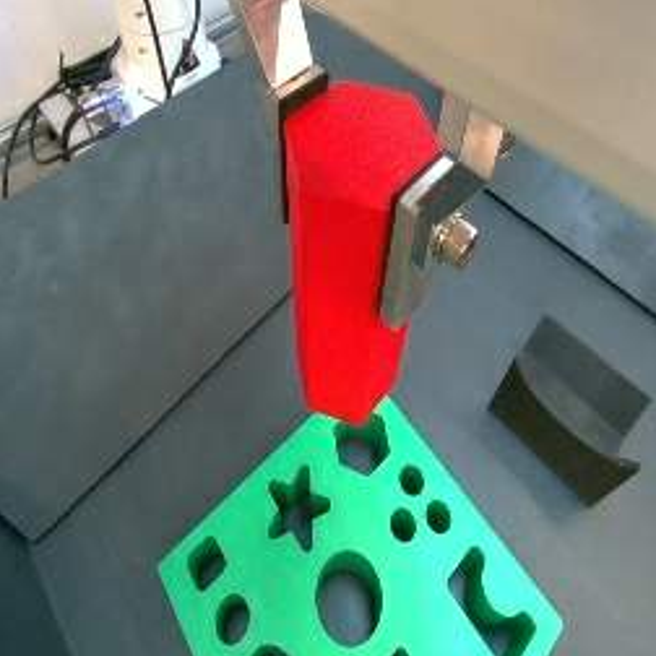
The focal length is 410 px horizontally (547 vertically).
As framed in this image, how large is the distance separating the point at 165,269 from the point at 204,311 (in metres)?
0.05

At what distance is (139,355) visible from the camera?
1.347ft

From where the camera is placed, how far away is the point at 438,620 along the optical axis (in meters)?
0.31

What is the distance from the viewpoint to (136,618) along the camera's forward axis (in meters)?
0.35

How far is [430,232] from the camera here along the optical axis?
0.11 m

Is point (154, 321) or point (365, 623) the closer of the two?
point (365, 623)

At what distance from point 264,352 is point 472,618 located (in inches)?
11.30

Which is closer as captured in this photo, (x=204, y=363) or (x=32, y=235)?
(x=32, y=235)

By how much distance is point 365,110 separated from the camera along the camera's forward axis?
13.5cm

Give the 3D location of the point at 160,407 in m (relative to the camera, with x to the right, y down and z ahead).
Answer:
(-0.177, 0.063, 0.425)

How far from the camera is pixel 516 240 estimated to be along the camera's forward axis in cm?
56.6

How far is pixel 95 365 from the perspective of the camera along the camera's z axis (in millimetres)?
387

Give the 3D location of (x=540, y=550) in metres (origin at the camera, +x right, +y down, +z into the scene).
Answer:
(0.199, 0.157, 0.382)

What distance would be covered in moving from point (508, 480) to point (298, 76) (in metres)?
0.38

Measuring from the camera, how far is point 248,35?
119 millimetres

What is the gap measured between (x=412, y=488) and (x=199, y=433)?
0.22m

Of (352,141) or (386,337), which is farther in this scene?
(386,337)

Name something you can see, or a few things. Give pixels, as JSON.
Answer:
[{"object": "green board", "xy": [219, 555]}]
